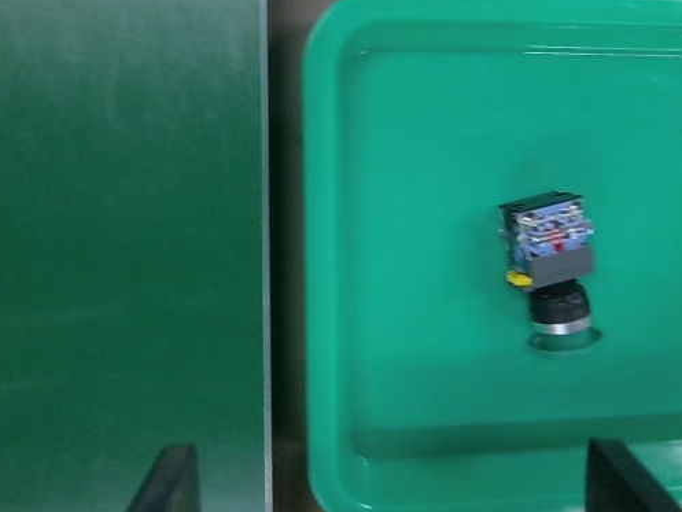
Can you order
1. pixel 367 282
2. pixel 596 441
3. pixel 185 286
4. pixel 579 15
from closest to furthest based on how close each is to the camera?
pixel 596 441, pixel 185 286, pixel 579 15, pixel 367 282

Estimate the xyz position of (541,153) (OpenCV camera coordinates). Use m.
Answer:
(0.102, -0.053, 0.320)

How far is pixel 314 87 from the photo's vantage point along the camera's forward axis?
0.274 m

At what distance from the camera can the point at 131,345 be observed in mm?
250

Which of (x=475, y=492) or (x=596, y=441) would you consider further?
(x=475, y=492)

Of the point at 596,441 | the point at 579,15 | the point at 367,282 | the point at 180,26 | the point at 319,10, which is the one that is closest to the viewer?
the point at 596,441

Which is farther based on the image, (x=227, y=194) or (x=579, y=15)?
(x=579, y=15)

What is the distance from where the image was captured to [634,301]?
345 millimetres

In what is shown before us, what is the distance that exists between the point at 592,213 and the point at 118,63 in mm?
240

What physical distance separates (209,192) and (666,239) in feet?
0.806

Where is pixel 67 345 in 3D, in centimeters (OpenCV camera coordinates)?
(-10.5, 3.4, 24.7)

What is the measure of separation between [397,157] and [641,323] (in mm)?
165

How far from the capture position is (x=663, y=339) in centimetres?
35.3

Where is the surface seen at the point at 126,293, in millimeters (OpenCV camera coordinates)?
(-82, 14, 245)

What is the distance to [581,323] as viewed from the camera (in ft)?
1.005

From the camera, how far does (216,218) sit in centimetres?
24.2

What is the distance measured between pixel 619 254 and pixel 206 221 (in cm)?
22.2

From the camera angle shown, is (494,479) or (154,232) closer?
(154,232)

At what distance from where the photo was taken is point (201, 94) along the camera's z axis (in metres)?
0.230

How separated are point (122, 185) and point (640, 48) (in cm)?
25.2

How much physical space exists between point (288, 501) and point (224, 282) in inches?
6.57

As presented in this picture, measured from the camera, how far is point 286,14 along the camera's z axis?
296 mm

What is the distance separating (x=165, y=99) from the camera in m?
0.229
